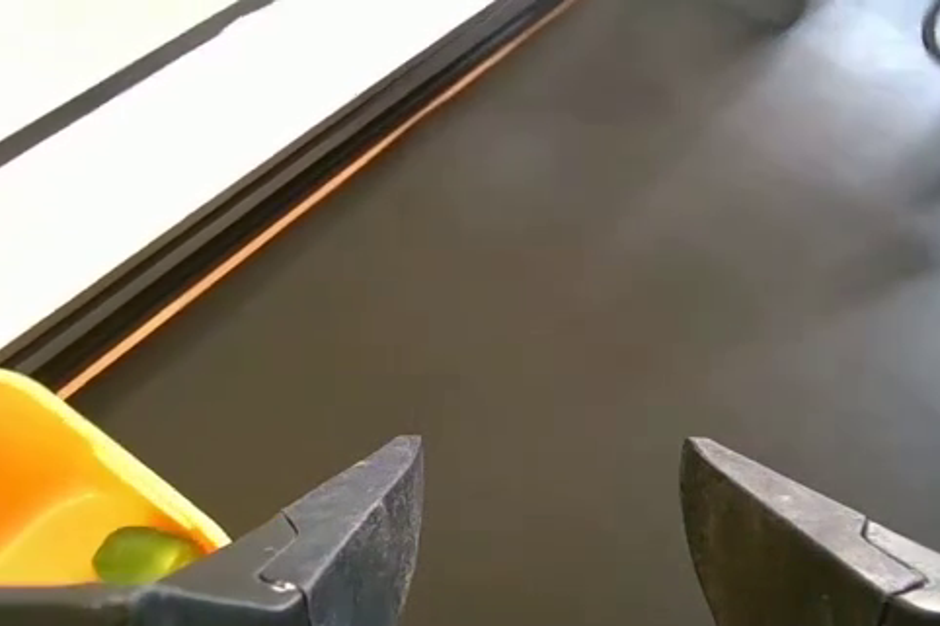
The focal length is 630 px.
the orange basket at (4, 484) z-depth ... 9.3 inches
L/R of the orange basket at (4, 484) w.r.t. gripper ... left
